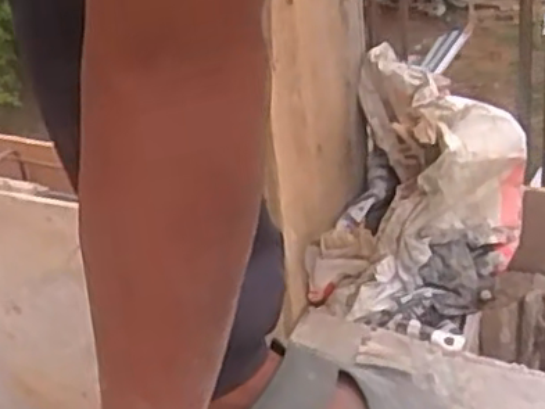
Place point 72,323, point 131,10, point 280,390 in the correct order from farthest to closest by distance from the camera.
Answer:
point 72,323
point 280,390
point 131,10

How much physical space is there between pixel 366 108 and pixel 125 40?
46.3cm

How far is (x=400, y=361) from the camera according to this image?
2.143 ft

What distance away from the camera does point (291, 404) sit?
1.787 ft

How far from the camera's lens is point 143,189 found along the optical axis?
0.338 meters

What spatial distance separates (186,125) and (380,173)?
473 millimetres

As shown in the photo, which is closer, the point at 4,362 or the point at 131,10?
the point at 131,10

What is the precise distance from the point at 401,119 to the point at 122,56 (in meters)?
0.442

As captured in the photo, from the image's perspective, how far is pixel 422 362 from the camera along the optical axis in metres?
0.649

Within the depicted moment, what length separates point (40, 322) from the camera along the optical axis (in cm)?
119.1

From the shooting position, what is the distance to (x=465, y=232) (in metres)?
0.718

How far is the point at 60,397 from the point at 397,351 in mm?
719

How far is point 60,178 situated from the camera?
1.239 meters

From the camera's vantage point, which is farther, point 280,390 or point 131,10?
point 280,390

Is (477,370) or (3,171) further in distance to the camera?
(3,171)

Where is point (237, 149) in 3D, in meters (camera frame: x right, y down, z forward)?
(-0.013, -0.022, 0.328)

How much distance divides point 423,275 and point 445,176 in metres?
0.093

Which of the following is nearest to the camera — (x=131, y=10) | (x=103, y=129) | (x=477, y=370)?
(x=131, y=10)

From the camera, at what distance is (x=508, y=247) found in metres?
0.708

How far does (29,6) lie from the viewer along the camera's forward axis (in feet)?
1.496

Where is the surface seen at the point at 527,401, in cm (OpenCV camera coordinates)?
(18.2, 14.0, 60.2)

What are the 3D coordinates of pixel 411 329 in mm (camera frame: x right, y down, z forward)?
(111, 99, 673)

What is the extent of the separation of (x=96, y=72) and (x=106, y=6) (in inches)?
1.34
